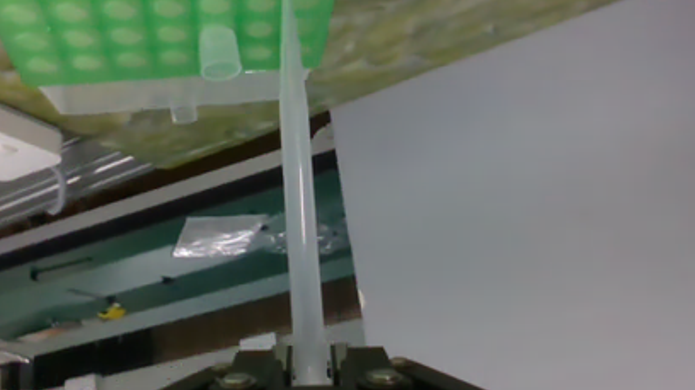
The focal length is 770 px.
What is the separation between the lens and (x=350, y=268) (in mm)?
1588

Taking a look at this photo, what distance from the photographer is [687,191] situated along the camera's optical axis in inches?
27.07

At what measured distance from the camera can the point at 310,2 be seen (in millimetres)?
282

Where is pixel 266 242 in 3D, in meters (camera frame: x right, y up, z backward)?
(-0.143, -0.084, -1.363)

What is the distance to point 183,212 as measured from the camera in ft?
3.942

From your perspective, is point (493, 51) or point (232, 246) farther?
point (232, 246)

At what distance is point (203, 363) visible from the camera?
1804mm

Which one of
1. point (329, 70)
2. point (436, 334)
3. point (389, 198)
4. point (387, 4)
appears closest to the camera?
point (387, 4)

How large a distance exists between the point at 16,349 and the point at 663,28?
66.75 inches

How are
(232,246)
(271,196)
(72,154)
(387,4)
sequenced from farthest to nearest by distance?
(232,246), (271,196), (72,154), (387,4)

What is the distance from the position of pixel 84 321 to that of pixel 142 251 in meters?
0.518

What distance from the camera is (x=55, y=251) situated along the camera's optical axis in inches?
50.61

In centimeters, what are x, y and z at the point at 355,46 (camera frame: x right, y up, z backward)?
(0.6, 11.4, -58.7)

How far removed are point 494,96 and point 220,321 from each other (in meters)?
1.665

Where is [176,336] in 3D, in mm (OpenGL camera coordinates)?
(-514, -423, -2327)

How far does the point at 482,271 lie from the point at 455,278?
0.027 m

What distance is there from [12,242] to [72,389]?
683 millimetres

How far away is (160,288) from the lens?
5.152ft

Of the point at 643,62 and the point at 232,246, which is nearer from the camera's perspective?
the point at 643,62

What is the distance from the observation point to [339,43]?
0.578 m

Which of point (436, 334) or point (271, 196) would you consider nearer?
point (436, 334)

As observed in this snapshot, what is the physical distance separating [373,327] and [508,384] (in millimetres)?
139

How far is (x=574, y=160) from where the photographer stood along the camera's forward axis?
0.731 meters
